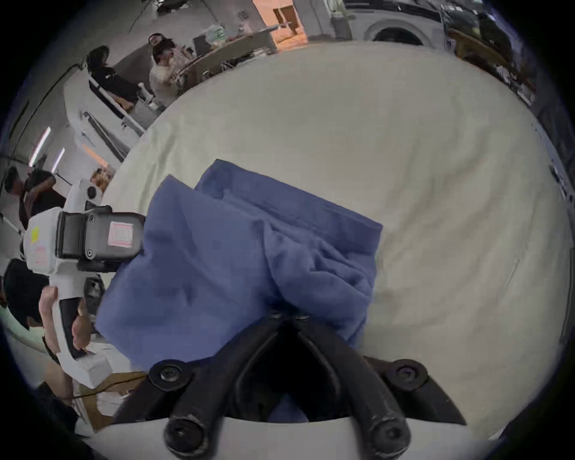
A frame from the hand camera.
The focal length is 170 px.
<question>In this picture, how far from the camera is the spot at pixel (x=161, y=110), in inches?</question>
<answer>Roughly 50.1 in.</answer>
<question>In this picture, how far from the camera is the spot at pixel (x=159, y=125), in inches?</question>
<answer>Roughly 20.3 in.</answer>
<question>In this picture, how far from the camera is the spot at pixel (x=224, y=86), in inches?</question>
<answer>Roughly 15.6 in.</answer>
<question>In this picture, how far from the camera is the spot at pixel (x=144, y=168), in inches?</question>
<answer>Roughly 12.6 in.</answer>
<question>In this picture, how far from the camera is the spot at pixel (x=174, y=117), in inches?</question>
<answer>Roughly 17.6 in.</answer>
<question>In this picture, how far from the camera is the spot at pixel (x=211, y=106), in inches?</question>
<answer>Roughly 12.4 in.</answer>
